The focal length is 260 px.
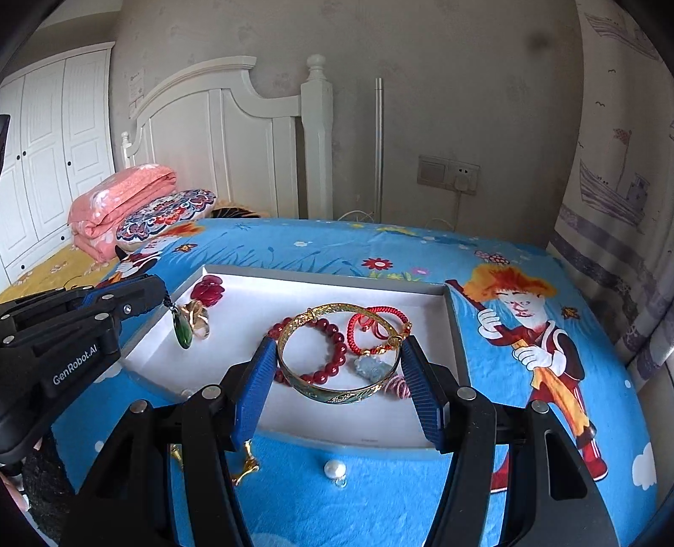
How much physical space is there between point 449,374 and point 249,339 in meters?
0.200

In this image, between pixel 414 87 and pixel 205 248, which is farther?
pixel 414 87

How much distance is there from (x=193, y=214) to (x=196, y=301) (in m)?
0.559

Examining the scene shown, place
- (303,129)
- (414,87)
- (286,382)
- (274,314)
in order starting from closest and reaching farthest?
(286,382), (274,314), (414,87), (303,129)

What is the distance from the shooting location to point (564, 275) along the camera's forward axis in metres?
0.327

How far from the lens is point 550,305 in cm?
26.5

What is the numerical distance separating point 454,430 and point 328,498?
4.71 inches

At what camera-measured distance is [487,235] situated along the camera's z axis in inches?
26.67

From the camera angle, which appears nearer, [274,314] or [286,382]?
[286,382]

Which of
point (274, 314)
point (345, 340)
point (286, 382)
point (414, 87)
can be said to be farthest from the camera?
point (414, 87)

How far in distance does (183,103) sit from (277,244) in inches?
39.49

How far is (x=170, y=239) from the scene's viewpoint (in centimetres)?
43.5

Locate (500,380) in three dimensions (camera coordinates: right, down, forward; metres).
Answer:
(0.146, 0.095, 0.186)

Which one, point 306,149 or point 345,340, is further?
point 306,149

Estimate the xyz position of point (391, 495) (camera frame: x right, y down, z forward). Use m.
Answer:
(0.034, 0.142, 0.119)

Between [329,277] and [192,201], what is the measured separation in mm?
658

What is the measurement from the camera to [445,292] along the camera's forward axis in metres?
0.251

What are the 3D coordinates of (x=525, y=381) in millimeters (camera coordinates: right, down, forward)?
(175, 99, 180)

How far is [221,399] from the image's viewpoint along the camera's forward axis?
0.068 metres

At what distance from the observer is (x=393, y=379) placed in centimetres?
18.1

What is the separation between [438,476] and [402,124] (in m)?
0.762

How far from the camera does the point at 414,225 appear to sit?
2.516 feet

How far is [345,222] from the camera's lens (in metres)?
0.468
